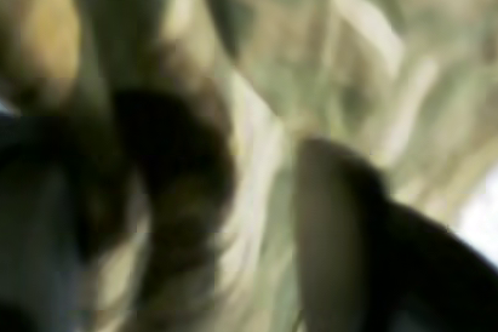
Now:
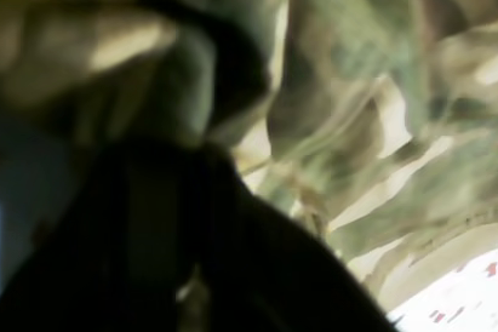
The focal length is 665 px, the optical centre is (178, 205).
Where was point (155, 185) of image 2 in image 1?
moved
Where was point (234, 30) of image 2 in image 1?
moved
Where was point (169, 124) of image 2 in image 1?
moved
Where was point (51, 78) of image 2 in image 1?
moved
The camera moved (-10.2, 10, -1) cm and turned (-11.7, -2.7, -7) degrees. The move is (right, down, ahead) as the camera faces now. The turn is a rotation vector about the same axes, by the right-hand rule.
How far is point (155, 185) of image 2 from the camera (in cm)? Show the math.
In image 1: it moved, so can't triangulate
Depth by eye ≈ 9.2 cm
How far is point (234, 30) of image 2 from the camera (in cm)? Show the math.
In image 1: it moved, so can't triangulate
Depth by eye ≈ 10.2 cm
